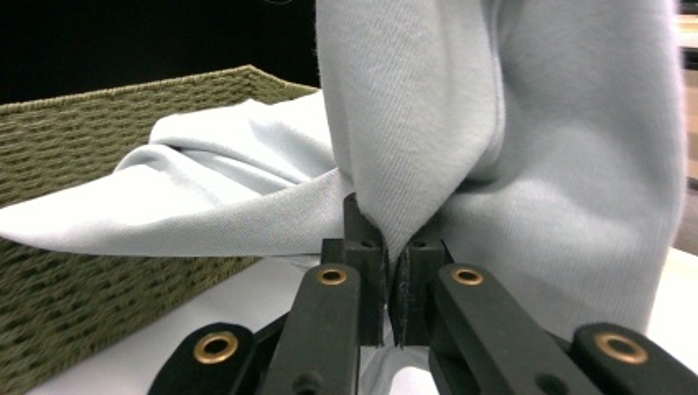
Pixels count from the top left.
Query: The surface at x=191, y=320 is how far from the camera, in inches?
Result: The camera is 10.8 in from the surface at x=191, y=320.
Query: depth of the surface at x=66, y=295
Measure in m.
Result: It's roughly 0.223 m from the lens.
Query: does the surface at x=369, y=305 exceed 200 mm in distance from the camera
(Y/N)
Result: N
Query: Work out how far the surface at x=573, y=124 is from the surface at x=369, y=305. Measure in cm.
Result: Roughly 6.5 cm in a straight line.
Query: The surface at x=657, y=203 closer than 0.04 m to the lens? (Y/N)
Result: N
